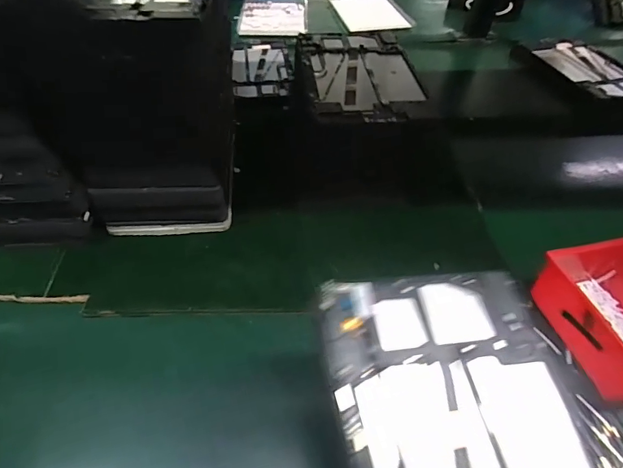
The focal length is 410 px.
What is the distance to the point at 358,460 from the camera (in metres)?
0.24

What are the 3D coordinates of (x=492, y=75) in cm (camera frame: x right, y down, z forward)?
(45.6, -40.7, 106.1)

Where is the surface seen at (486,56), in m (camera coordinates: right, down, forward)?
(0.432, -0.447, 1.039)

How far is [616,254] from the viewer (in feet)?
1.62

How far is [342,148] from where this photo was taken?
59.1 centimetres

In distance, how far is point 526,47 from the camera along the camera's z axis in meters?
0.98

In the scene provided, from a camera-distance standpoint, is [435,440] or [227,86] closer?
[435,440]

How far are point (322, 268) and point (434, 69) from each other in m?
0.75

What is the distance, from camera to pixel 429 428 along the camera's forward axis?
262 mm

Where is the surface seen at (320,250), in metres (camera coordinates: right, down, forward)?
(0.009, 0.019, 0.529)

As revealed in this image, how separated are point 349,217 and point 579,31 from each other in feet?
3.81

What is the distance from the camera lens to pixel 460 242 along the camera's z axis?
535 millimetres

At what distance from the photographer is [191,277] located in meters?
0.47

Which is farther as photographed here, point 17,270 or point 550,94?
point 550,94

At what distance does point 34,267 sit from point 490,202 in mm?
1181

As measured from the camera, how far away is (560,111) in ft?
3.01

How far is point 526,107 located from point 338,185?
680mm

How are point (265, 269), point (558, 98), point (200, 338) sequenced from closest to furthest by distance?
point (200, 338) < point (265, 269) < point (558, 98)

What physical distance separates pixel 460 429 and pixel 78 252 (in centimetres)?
43.5

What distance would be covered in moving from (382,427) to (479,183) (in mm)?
1144

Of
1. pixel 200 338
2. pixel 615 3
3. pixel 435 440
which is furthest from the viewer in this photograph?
pixel 615 3

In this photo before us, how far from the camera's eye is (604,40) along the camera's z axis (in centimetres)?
120.8
